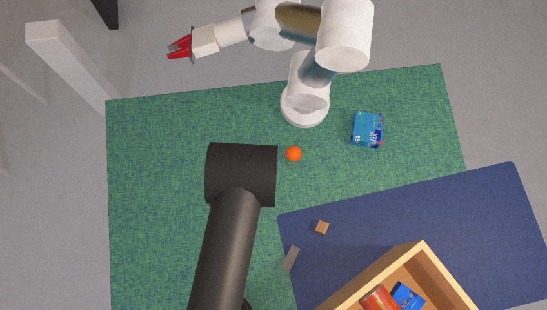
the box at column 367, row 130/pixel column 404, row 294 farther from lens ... box at column 367, row 130
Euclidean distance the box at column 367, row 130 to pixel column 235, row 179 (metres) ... 0.643
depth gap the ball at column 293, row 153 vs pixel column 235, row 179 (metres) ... 0.536
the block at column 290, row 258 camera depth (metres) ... 1.128
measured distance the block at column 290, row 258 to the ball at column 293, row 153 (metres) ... 0.272
